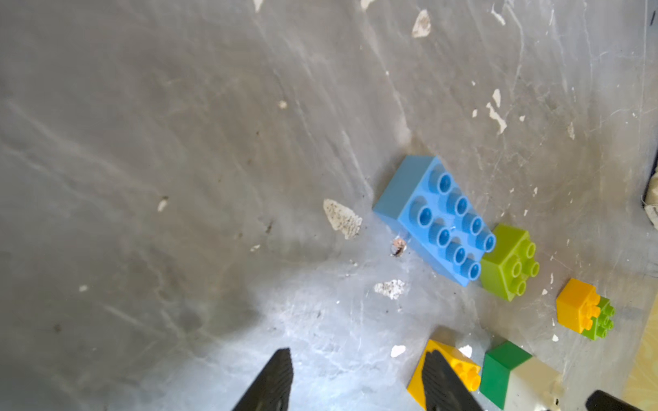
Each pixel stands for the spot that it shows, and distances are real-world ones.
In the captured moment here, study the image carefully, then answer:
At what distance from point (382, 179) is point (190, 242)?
81 millimetres

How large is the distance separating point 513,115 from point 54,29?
203 mm

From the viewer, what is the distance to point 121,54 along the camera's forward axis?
0.080 metres

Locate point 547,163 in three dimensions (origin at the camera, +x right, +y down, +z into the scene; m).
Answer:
(0.163, -0.029, 0.189)

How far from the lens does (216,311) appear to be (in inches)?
4.02

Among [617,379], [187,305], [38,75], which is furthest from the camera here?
[617,379]

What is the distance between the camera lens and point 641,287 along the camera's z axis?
0.374m

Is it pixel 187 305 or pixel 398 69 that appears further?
pixel 398 69

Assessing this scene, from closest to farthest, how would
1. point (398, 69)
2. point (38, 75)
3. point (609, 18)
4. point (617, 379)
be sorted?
point (38, 75) < point (398, 69) < point (609, 18) < point (617, 379)

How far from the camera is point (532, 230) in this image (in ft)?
0.640

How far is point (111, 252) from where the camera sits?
8.6cm

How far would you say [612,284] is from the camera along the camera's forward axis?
0.307m

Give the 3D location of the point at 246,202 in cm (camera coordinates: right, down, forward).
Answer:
(-2.9, -0.1, 10.0)

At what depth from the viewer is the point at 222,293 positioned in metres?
0.102

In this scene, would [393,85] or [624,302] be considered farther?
[624,302]

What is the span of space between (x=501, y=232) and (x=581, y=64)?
0.140 m

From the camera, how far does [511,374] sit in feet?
0.568

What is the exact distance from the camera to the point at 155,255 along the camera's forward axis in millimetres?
91

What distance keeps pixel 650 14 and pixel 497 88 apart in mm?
237

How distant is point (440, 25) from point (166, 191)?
0.434 feet

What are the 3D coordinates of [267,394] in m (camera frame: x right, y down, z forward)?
(-0.016, 0.047, 0.073)

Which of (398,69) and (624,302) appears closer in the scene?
(398,69)

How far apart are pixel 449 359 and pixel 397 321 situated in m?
0.037
